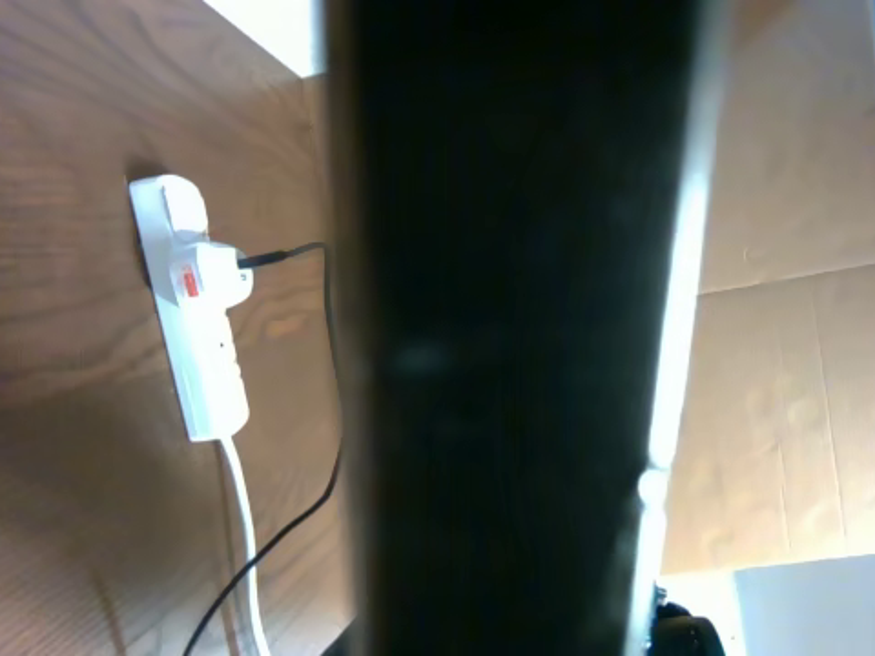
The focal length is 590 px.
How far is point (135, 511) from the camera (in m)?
0.386
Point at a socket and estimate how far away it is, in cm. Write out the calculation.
Pixel: (190, 312)
Edge pixels: (176, 176), (238, 429)
Size in the image = sqrt((238 - 176)**2 + (429 - 176)**2) = 260 px
Real size ~ 20.1 cm
Depth = focal length * real size / size in the image = 590 * 20.1 / 260 = 45.6 cm
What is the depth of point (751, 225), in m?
0.792
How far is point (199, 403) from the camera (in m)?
0.451
